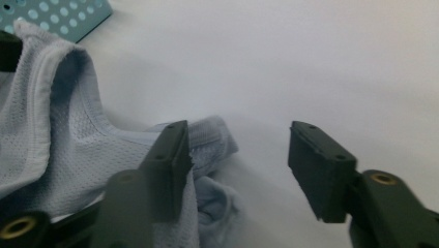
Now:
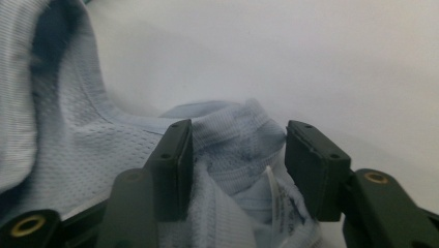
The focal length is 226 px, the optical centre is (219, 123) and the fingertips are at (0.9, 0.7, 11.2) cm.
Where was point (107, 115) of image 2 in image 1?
[103, 130]
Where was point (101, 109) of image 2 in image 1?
[99, 126]
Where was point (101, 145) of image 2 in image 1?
[94, 153]
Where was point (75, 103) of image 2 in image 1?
[79, 122]
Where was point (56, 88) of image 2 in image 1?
[66, 113]
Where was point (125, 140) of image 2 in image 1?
[115, 148]
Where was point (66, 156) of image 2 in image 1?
[70, 162]
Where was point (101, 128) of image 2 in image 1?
[97, 140]
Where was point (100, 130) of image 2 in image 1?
[96, 141]
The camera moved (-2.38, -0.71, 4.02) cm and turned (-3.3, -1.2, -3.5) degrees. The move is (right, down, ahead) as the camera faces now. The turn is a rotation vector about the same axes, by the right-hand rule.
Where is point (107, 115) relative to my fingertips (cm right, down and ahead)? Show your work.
In image 1: (103, 130)
Lens distortion: small
Without the rotation = (103, 130) rotated by (3.3, 1.2, 3.5) degrees = (109, 110)
Shift in y = 110 − 115 = -5 px, too small to triangulate
Depth by eye ≈ 13.1 cm
Right of the camera = (x − centre x) × depth / focal length = (107 − 219) × 13.1 / 226 = -6.5 cm
Down from the camera = (y − centre y) × depth / focal length = (115 − 123) × 13.1 / 226 = -0.5 cm
From the fingertips = (right, down, depth) − fingertips = (-6.5, -0.5, 13.1) − (0.9, 0.7, 11.2) = (-7.4, -1.2, 1.9) cm
Between the fingers? no
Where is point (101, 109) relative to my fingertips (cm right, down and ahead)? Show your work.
In image 1: (99, 126)
Lens distortion: small
Without the rotation = (99, 126) rotated by (3.3, 1.2, 3.5) degrees = (105, 106)
Shift in x = 105 − 101 = 4 px, too small to triangulate
Depth by eye ≈ 13.1 cm
Right of the camera = (x − centre x) × depth / focal length = (101 − 219) × 13.1 / 226 = -6.8 cm
Down from the camera = (y − centre y) × depth / focal length = (109 − 123) × 13.1 / 226 = -0.8 cm
From the fingertips = (right, down, depth) − fingertips = (-6.8, -0.8, 13.1) − (0.9, 0.7, 11.2) = (-7.7, -1.5, 1.9) cm
Between the fingers? no
